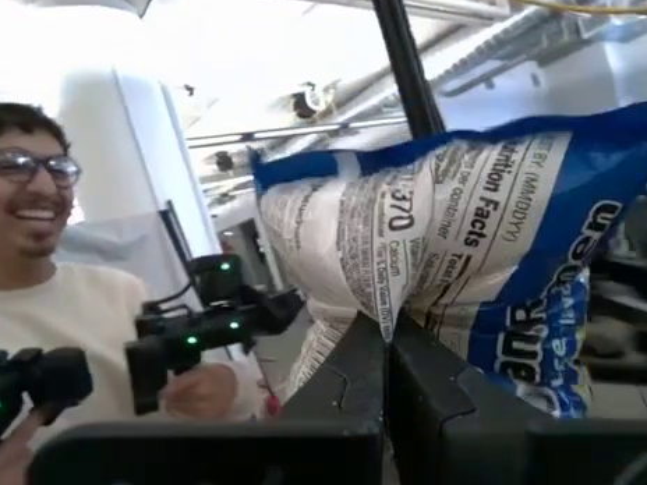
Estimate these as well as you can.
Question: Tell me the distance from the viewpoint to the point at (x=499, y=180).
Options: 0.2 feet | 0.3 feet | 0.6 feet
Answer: 0.3 feet

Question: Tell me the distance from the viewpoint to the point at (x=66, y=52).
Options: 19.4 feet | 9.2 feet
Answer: 9.2 feet

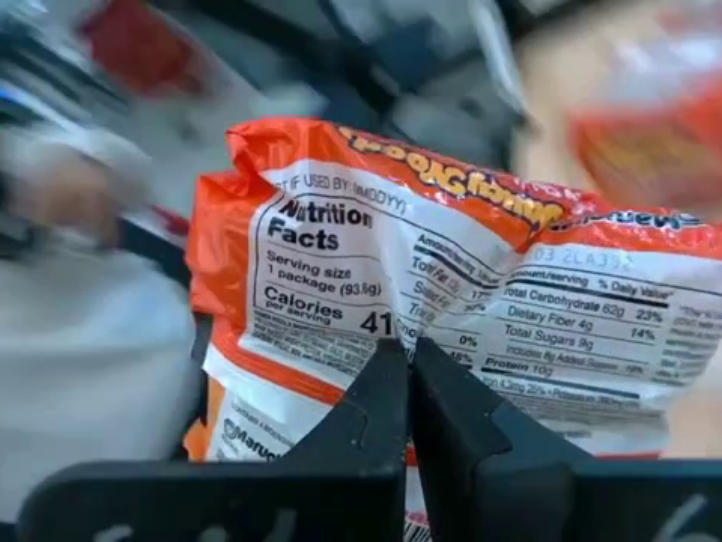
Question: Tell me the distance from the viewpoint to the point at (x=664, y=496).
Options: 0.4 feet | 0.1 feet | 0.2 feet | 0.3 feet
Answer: 0.1 feet

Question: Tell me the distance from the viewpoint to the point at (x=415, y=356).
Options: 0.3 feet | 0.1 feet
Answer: 0.3 feet

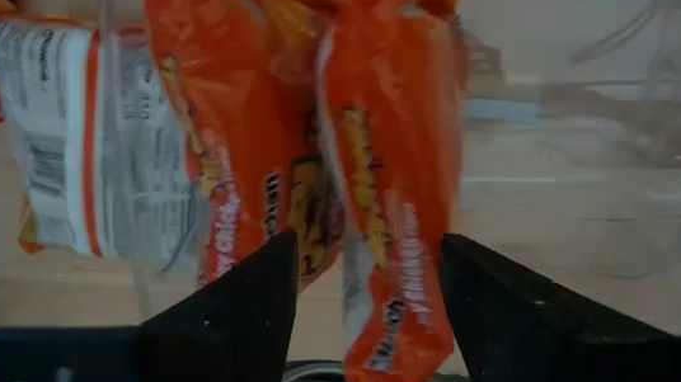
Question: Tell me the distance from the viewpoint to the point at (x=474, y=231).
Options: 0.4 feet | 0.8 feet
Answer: 0.8 feet

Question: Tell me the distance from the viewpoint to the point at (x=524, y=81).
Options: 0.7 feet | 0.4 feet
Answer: 0.7 feet

